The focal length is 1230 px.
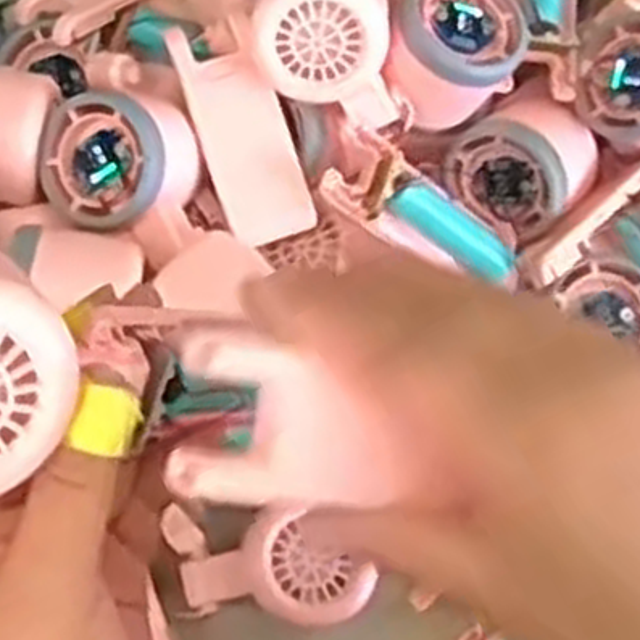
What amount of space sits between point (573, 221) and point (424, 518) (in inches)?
12.38

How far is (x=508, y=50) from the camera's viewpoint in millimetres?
535

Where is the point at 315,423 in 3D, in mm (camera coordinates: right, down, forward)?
(-1, 25, 310)

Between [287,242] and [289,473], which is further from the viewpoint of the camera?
[287,242]

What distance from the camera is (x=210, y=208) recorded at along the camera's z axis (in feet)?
1.794

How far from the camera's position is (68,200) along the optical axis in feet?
1.704

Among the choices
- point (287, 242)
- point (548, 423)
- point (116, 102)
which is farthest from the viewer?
point (287, 242)

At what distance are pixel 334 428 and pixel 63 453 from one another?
6.8 cm

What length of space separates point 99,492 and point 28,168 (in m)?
0.240

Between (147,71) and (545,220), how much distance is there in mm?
193

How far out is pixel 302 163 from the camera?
541 mm

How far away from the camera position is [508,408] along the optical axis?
29.5 centimetres

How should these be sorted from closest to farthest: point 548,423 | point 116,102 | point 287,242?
1. point 548,423
2. point 116,102
3. point 287,242

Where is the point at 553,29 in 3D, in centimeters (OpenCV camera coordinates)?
(10.8, -13.4, 57.2)

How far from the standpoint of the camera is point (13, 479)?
0.987ft

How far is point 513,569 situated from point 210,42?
12.55 inches

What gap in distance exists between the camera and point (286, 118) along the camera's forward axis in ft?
1.762

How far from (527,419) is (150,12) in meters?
0.351

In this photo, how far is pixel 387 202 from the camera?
532mm

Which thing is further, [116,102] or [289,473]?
[116,102]

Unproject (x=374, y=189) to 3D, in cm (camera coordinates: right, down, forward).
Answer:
(2.3, -5.6, 52.9)

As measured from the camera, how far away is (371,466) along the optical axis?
0.309m

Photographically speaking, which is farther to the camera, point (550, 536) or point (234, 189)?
point (234, 189)
